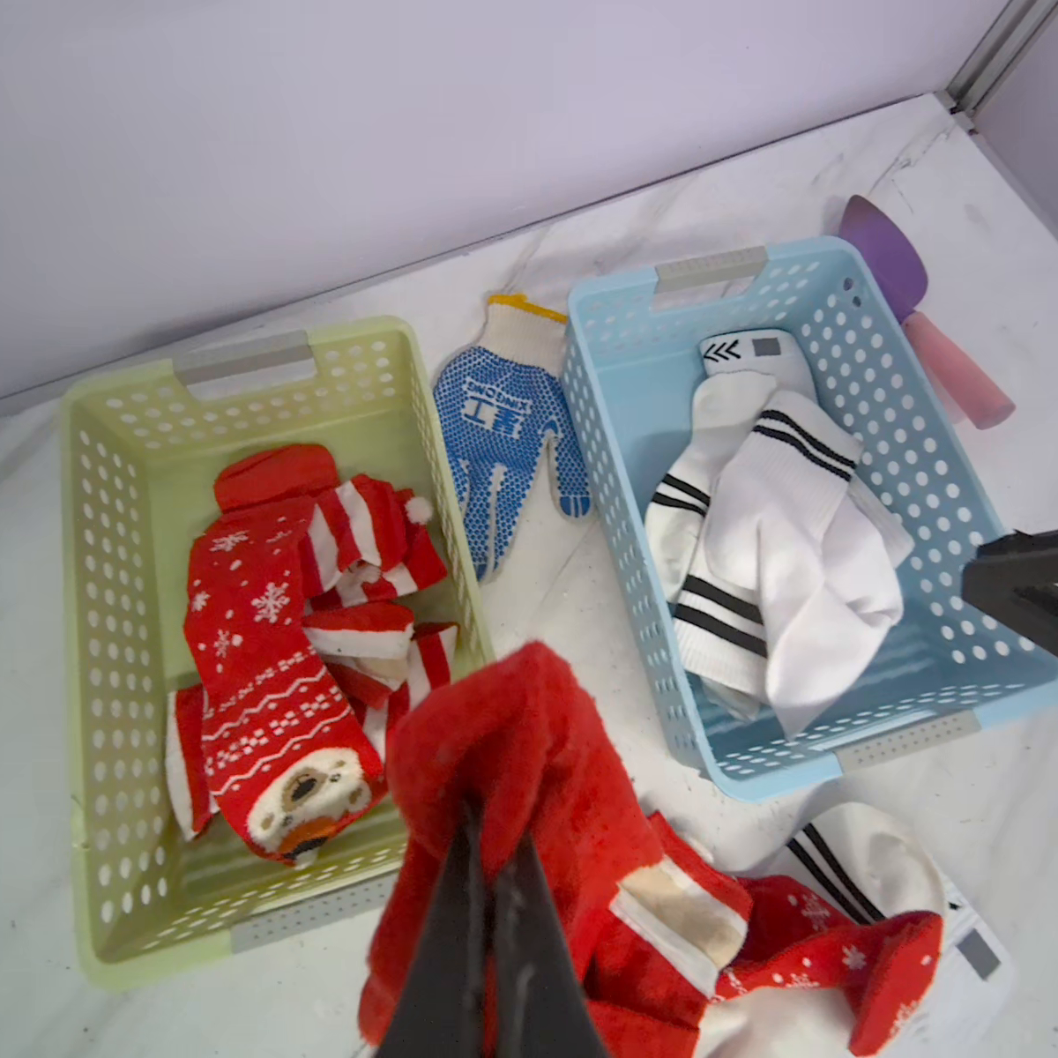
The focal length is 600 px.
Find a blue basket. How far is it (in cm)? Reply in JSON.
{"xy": [873, 387], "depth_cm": 40.5}
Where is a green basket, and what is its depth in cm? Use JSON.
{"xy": [179, 901], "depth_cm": 33.2}
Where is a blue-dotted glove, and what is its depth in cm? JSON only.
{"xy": [502, 406], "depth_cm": 44.0}
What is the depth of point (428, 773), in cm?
8.9
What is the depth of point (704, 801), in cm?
36.8
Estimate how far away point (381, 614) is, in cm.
34.7
